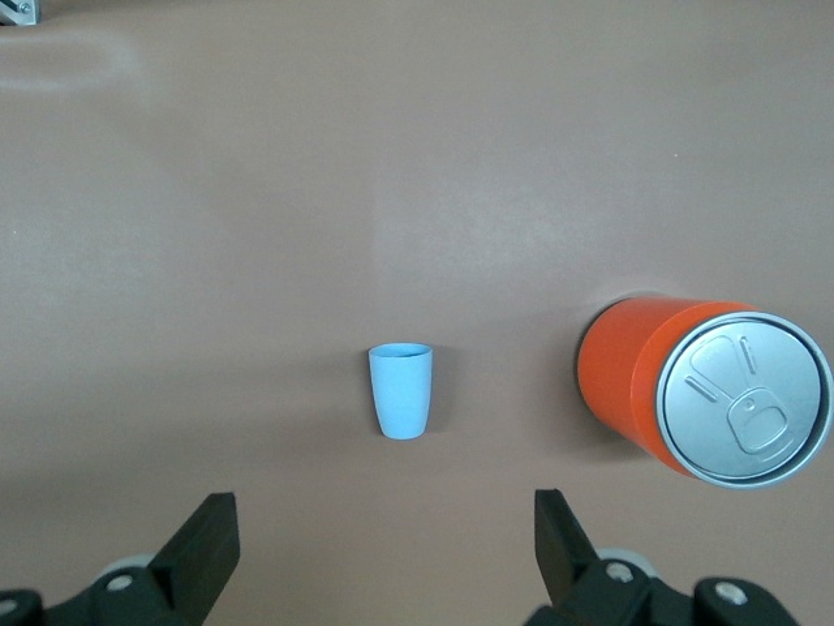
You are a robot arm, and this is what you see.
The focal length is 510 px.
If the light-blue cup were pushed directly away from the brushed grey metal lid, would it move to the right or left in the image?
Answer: left
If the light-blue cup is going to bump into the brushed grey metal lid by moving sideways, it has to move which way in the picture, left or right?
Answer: right
